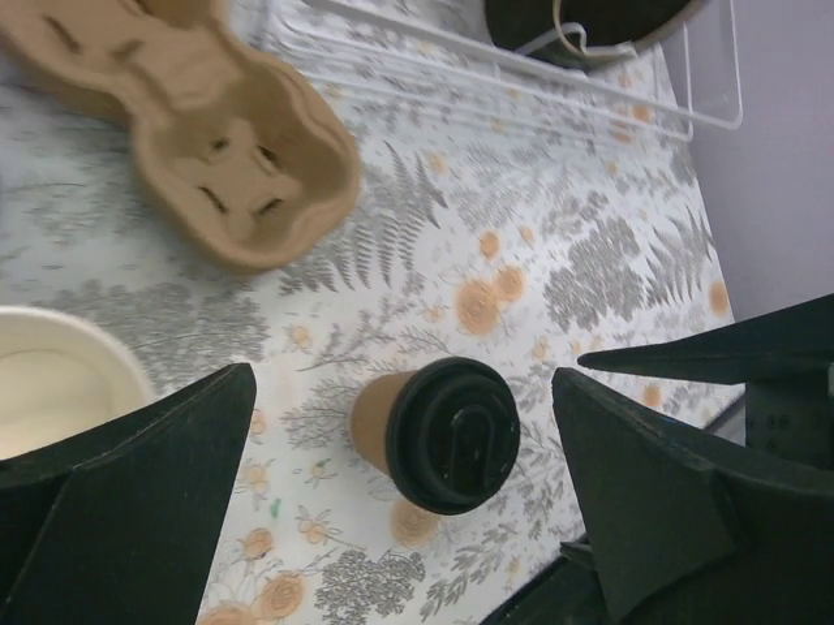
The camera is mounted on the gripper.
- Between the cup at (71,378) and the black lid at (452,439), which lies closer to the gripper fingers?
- The black lid
